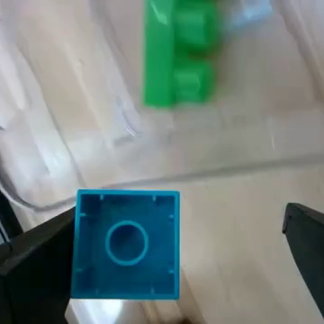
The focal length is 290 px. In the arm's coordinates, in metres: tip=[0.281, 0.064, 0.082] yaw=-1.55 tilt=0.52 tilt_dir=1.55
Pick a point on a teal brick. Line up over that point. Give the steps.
Teal brick: pixel (128, 243)
Where the gripper would land: (189, 216)
Gap right in the picture ≈ -0.004 m
Gap up in the picture ≈ 0.005 m (measured in the arm's xy plane; from this camera angle, the point appears below the landing spot)
Picture right, in the arm's axes = (cos(yaw), sin(yaw)) = (cos(-1.55), sin(-1.55)) = (0.021, -1.000)
Picture up, in the arm's axes = (-sin(yaw), cos(yaw)) = (1.000, 0.021)
Move = gap right × picture right + gap up × picture up = -0.004 × (0.021, -1.000) + 0.005 × (1.000, 0.021) = (0.005, 0.004) m
Target = tip + move = (0.281, 0.064) + (0.005, 0.004) = (0.286, 0.068) m
Distance to move = √(0.005² + 0.004²) = 0.006 m
Lined up already (within 0.02 m)? 0.006 < 0.02, so yes
